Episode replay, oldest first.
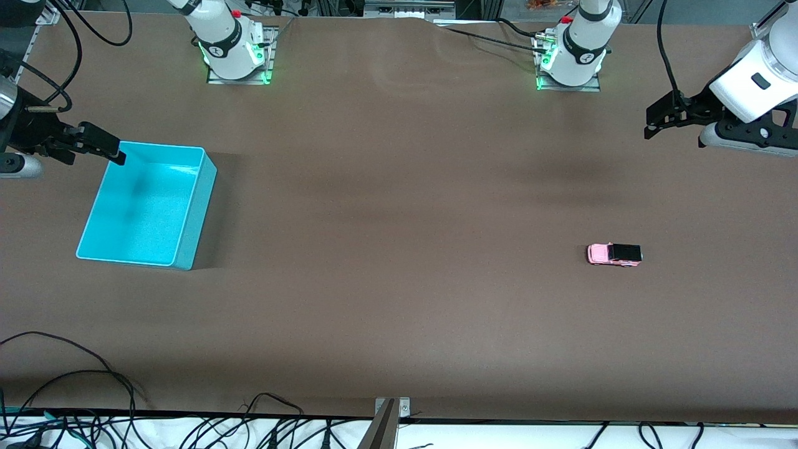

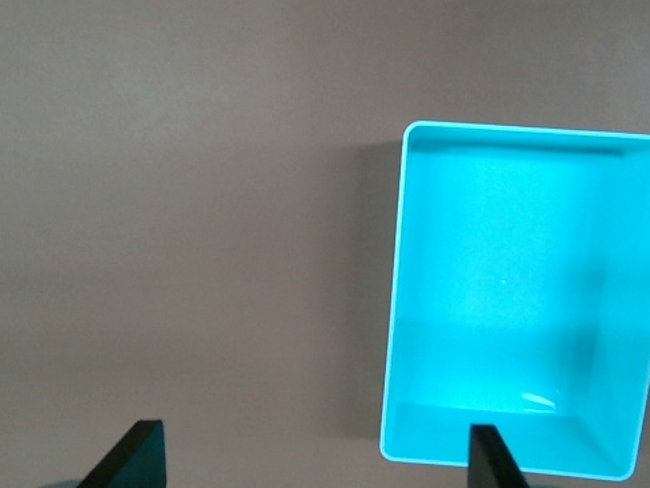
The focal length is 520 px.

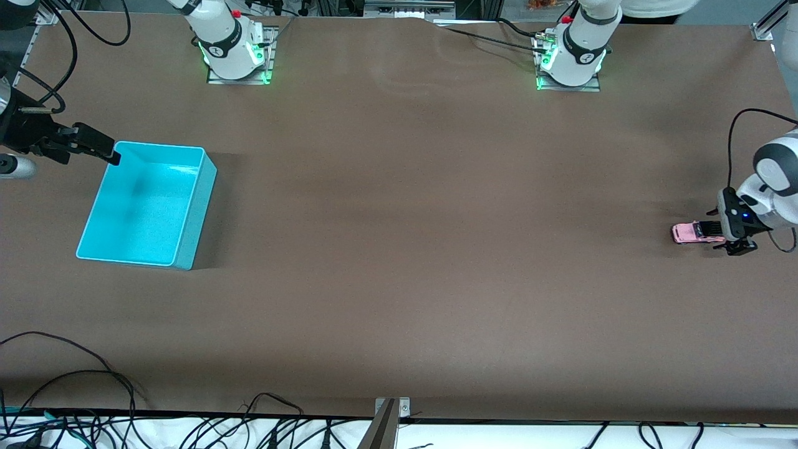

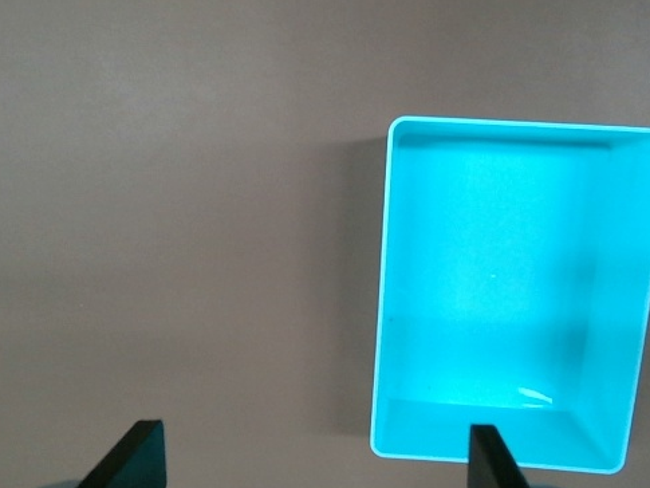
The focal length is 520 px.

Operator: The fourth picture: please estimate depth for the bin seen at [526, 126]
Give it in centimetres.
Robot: 42.3 centimeters.
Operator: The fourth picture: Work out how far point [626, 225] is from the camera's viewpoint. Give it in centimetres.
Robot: 48.4 centimeters.
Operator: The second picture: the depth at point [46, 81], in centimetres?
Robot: 57.5 centimeters.
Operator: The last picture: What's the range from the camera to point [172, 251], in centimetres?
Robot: 58.6 centimeters.
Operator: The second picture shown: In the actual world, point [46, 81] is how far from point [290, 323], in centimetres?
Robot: 37.3 centimeters.
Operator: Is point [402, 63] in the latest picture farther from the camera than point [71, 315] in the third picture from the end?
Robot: No.
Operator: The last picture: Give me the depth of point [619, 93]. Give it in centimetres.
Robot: 50.1 centimeters.
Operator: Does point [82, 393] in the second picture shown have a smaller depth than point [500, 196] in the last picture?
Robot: No.
